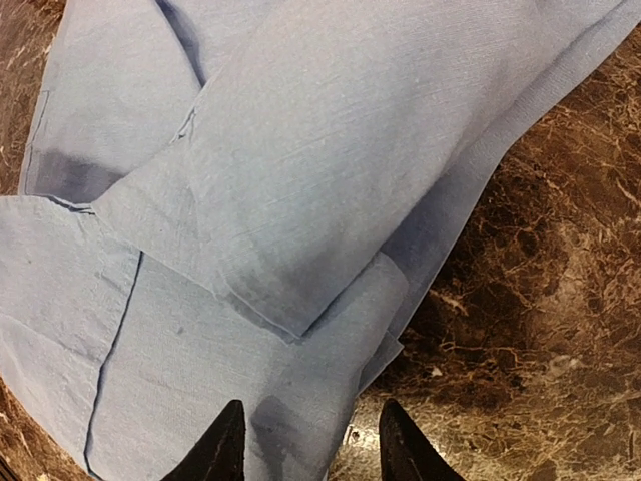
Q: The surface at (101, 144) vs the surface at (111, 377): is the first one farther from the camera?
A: yes
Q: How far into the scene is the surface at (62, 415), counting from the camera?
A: about 13.0 cm
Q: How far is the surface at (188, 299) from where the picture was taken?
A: about 12.8 cm
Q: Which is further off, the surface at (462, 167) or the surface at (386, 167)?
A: the surface at (462, 167)
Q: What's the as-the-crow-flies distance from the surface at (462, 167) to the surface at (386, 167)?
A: about 6.5 cm
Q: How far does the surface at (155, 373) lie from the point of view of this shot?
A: about 12.2 cm
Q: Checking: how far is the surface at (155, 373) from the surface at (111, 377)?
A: about 2.9 cm
